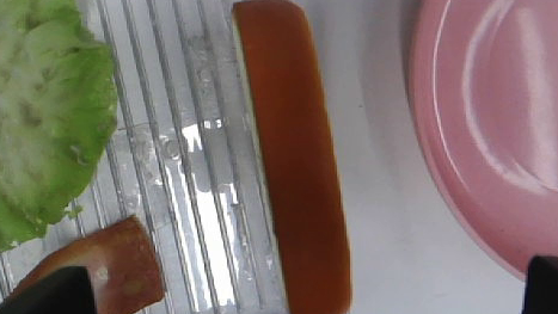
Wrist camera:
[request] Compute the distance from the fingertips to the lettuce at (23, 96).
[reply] 0.179 meters
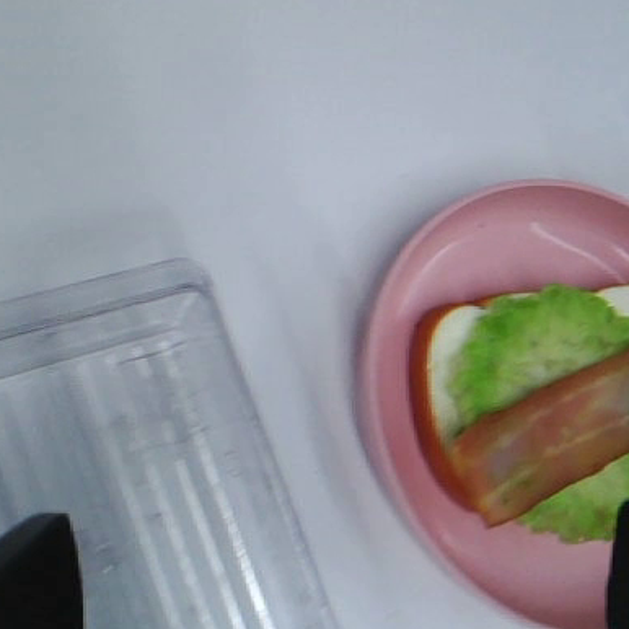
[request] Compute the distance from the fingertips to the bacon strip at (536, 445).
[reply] 0.242 meters
